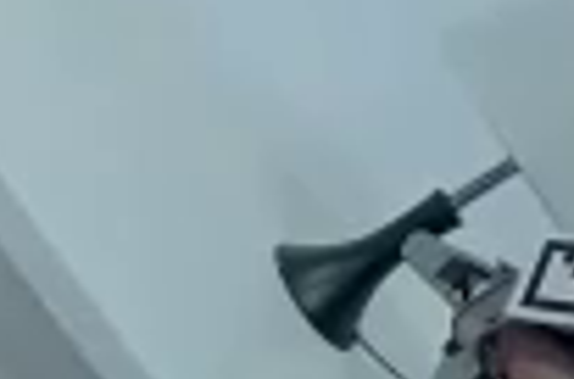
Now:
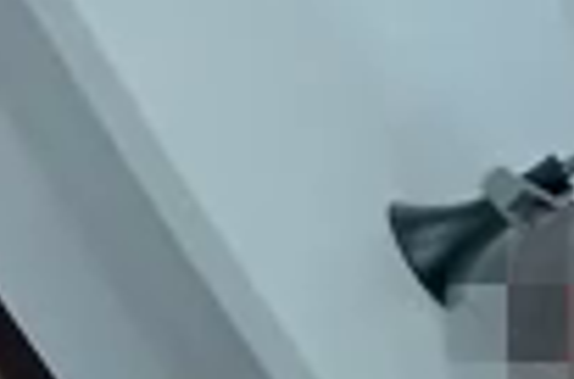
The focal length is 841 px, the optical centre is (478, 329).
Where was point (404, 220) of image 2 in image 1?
[291, 261]
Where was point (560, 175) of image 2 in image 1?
[447, 211]
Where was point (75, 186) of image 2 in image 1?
out of view
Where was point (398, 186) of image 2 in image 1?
[284, 229]
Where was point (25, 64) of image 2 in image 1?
out of view
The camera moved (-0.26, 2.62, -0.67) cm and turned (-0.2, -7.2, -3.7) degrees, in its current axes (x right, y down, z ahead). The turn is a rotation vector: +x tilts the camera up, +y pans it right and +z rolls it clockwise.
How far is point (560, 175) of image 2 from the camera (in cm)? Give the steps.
In image 1: (447, 211)
Lens distortion: small
With the camera's turn undone = (447, 211) rotated by (0.2, 7.2, 3.7) degrees = (561, 209)
Parallax in y = 209 - 175 = 34 px
Pixels from centre = 209 - 329 = -120 px
Depth = (focal length · move down - pixels from centre · move ahead) / parallax = (841 · 2.62 - (-120) · (-0.67)) / 34 = (2203.42 - 80.4) / 34 = 2123.02 / 34 = 62.4 cm
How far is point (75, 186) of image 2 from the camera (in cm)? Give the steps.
In image 1: out of view, so can't triangulate
Depth ≈ 43.5 cm
